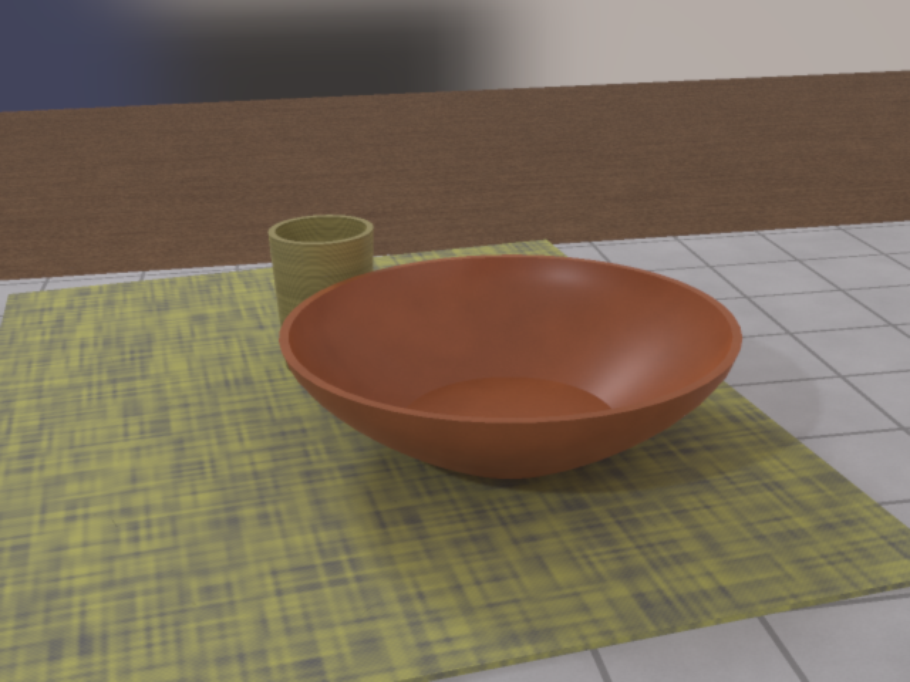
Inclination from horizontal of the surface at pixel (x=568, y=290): 53°
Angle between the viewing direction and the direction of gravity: 68°
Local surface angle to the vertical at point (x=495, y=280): 33°
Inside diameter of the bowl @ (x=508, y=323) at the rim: 0.16 metres
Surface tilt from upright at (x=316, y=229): 2°
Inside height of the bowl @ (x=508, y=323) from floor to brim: 0.04 metres
